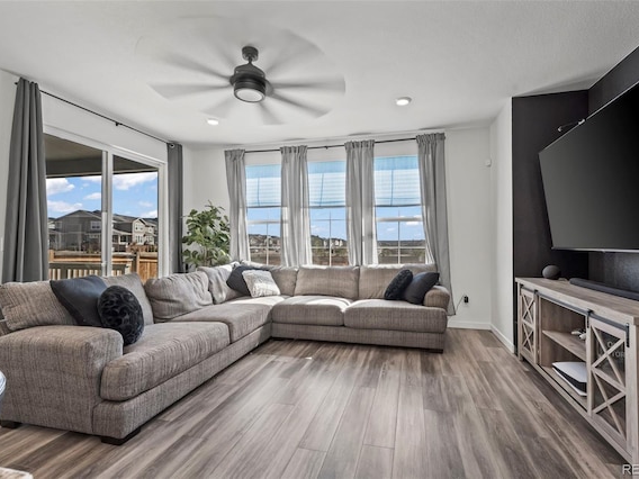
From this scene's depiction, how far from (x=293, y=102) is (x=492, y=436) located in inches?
120

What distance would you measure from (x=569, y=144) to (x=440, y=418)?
218 centimetres

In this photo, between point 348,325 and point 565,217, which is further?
point 348,325

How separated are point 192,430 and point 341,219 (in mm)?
3342

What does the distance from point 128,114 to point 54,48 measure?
132cm

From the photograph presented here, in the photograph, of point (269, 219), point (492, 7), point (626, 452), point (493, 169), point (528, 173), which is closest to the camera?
point (626, 452)

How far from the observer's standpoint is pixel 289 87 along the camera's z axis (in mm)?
2935

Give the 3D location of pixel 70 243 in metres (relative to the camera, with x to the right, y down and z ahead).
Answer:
(-2.63, 0.04, 3.75)

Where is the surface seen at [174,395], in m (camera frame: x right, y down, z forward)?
(-0.96, 1.04, 2.34)

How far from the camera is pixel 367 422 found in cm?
209

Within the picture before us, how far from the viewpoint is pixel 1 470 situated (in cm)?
62

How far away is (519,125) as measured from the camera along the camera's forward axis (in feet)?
10.8

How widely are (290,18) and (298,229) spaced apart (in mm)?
3009

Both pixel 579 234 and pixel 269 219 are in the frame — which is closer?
pixel 579 234

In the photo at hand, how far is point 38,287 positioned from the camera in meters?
2.34

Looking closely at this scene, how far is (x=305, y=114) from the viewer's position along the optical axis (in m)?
3.66

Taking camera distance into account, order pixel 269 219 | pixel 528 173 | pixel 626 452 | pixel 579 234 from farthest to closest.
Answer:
pixel 269 219 → pixel 528 173 → pixel 579 234 → pixel 626 452

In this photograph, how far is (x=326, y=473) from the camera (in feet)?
5.36

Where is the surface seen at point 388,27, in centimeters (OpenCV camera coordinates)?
(47, -142, 227)

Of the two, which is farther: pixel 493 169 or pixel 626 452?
pixel 493 169

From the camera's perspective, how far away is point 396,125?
4.23m

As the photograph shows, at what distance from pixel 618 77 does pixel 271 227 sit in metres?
4.20

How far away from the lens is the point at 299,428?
80.2 inches
